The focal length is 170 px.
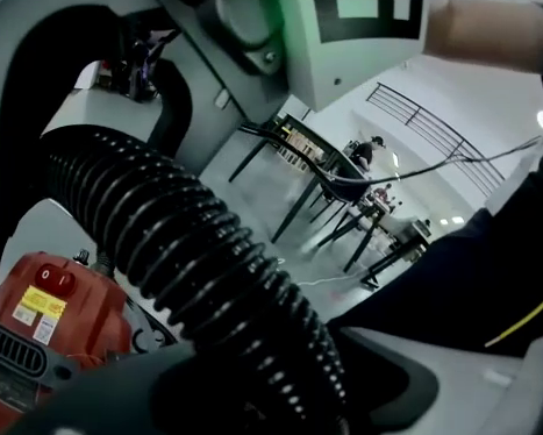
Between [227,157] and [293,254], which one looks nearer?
[293,254]

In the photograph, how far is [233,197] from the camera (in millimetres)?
1403

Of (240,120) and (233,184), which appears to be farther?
(233,184)

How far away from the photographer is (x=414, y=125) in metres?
3.425

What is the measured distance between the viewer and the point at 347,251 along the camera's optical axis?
184.2cm

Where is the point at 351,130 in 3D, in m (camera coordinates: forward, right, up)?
(4.622, 2.278, 2.612)

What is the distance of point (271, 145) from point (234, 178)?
3046 millimetres

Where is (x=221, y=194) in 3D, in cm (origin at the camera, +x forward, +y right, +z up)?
(133.5, -38.1, 17.6)

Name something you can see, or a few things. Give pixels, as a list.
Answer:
- black ribbed hose [184,258]

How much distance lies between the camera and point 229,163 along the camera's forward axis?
6.251 ft

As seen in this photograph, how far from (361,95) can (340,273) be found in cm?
549.6

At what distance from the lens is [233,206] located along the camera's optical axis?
1.299m

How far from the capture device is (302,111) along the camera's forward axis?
4.743 meters

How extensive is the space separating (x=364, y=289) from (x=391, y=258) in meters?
0.449

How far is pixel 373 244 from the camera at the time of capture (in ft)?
8.908

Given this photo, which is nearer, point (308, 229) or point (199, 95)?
point (199, 95)

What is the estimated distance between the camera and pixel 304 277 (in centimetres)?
109.7

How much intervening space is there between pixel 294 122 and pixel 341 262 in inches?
50.56
